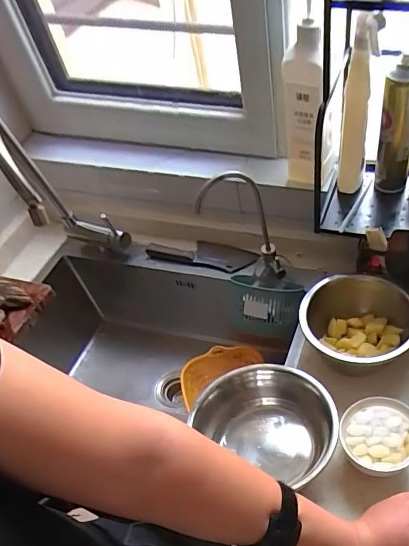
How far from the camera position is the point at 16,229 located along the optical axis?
3.737 ft

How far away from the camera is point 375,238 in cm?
74.3

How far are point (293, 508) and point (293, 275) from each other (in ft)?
2.219

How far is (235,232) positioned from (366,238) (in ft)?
1.104

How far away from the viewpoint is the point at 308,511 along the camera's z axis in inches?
13.53

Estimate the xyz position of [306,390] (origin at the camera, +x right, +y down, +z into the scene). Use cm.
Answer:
(17.4, 19.8, 66.5)

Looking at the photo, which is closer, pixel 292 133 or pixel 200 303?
pixel 292 133

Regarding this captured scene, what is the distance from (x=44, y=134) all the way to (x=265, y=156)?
1.647 feet

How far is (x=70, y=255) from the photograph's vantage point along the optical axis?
1.123m

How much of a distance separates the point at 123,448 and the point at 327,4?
56.8 cm

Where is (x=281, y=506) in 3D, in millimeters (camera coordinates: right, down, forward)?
(70, 217, 341)

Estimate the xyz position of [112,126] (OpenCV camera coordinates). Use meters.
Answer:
(-0.167, -0.272, 1.125)

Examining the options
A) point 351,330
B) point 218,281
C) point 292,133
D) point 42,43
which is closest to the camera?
point 351,330

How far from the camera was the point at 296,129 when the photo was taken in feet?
2.836

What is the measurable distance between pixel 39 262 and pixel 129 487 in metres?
0.910

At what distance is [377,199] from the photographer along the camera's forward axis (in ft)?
2.826

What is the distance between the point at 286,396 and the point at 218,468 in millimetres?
403

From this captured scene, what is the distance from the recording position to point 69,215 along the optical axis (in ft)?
3.573

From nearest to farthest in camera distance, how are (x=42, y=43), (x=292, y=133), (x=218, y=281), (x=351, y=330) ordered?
(x=351, y=330) < (x=292, y=133) < (x=218, y=281) < (x=42, y=43)

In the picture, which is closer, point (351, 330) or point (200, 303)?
point (351, 330)

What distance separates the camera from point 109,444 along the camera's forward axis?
0.945 ft

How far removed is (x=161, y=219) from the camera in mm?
1113

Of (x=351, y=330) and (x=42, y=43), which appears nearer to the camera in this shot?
(x=351, y=330)
